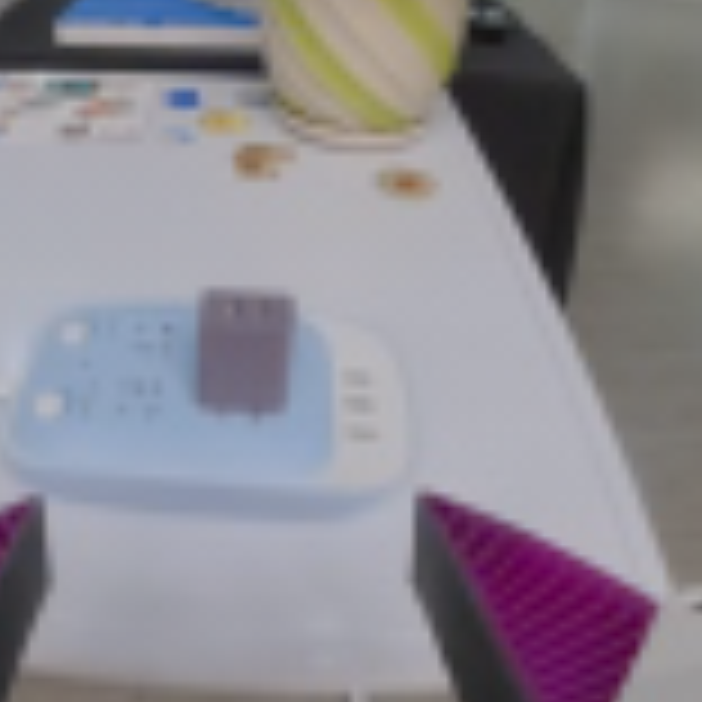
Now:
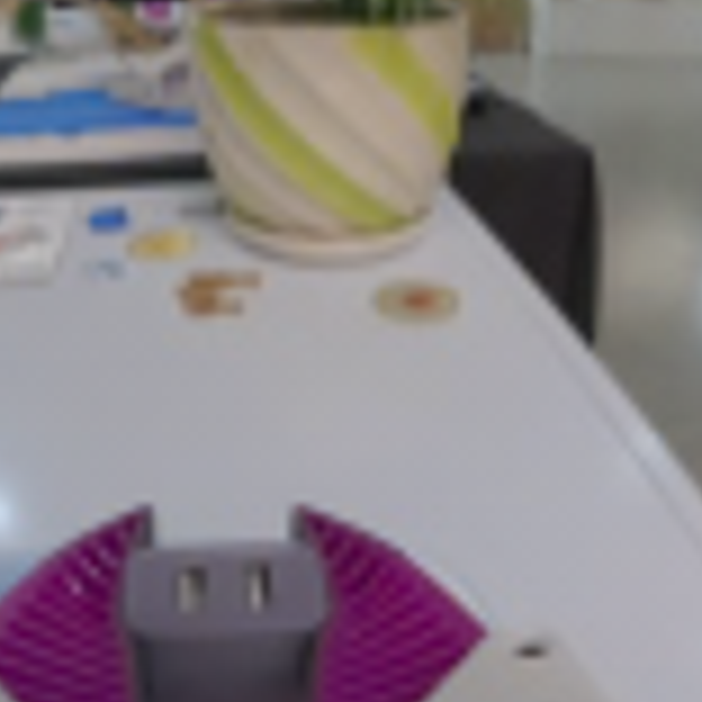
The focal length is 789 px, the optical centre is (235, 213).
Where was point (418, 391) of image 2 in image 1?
[393, 243]
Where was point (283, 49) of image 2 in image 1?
out of view
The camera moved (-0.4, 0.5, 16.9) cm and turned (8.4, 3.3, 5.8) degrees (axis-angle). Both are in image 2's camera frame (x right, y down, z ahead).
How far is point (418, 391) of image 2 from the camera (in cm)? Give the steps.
In image 1: (393, 243)
Lens distortion: too large to triangulate
Estimated depth ≈ 35.8 cm
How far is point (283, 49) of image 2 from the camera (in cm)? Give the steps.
In image 1: out of view, so can't triangulate
Estimated depth ≈ 42.3 cm
